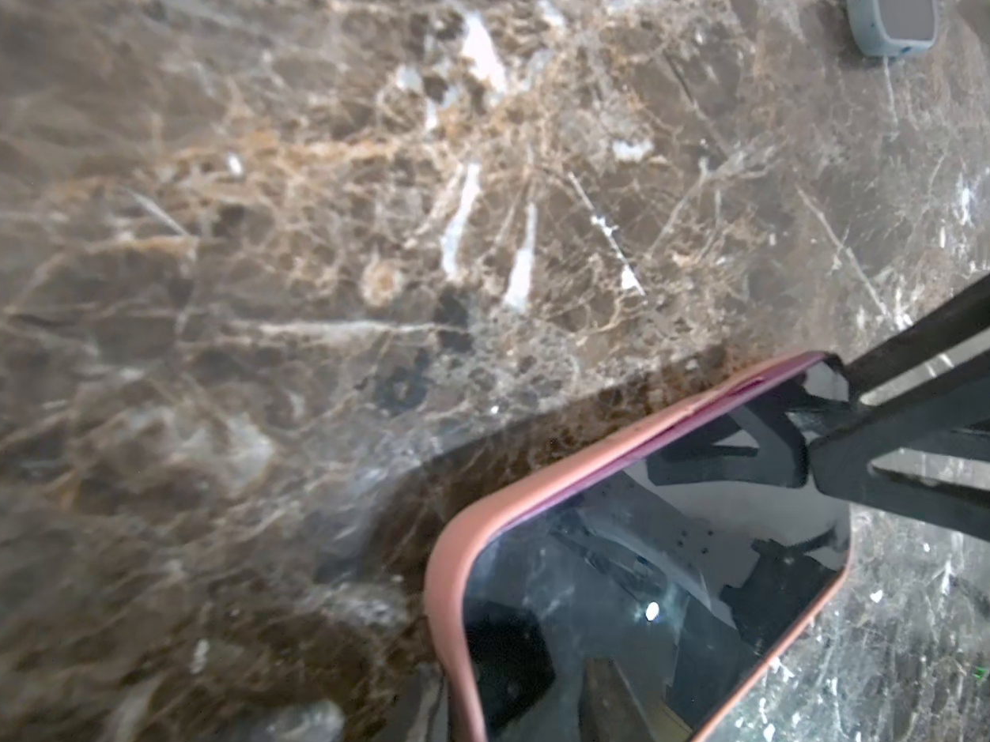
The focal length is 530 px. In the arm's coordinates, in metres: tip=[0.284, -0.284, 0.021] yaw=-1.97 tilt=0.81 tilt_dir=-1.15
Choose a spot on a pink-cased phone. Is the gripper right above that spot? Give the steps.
Pink-cased phone: at (512, 505)
Where the gripper would land: (509, 700)
Offset right in the picture ≈ 0.001 m
Offset up in the picture ≈ 0.032 m
Picture right, in the arm's axes = (cos(yaw), sin(yaw)) = (cos(-1.97), sin(-1.97)) = (-0.389, -0.921)
Picture up, in the arm's axes = (-sin(yaw), cos(yaw)) = (0.921, -0.389)
Move = offset right × picture right + offset up × picture up = 0.001 × (-0.389, -0.921) + 0.032 × (0.921, -0.389) = (0.029, -0.013) m
New position = tip + move = (0.284, -0.284) + (0.029, -0.013) = (0.313, -0.297) m
Distance to move = √(0.029² + (-0.013)²) = 0.032 m
Lined up (within 0.02 m)? 0.032 ≥ 0.02, so no
